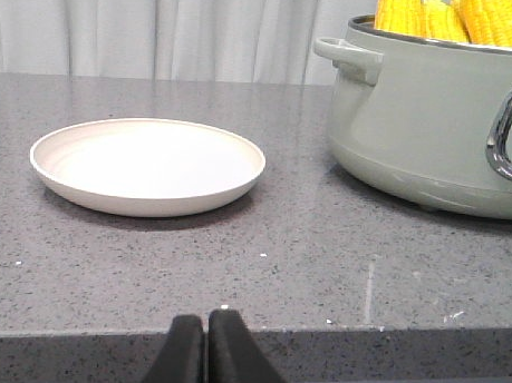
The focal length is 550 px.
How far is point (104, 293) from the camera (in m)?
0.324
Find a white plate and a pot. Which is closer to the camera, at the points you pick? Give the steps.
White plate: at (137, 167), depth: about 49.5 cm
Pot: at (454, 127), depth: about 39.9 cm
Comparison: 39.9 < 49.5
Closer: pot
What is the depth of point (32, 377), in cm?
30.0
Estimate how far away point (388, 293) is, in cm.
34.3
